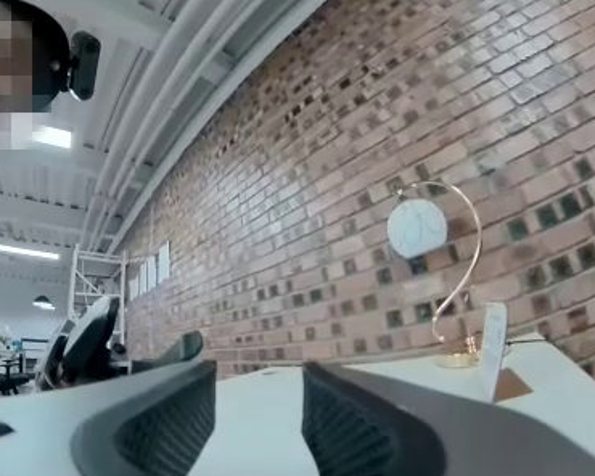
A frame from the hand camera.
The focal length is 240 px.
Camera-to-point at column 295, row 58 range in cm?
Approximately 110.2 cm.
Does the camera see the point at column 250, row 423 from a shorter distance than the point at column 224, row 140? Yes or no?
yes
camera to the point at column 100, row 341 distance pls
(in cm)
14.9 cm from the camera.
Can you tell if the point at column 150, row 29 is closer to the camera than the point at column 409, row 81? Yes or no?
no
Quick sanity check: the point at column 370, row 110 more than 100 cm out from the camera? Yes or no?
no
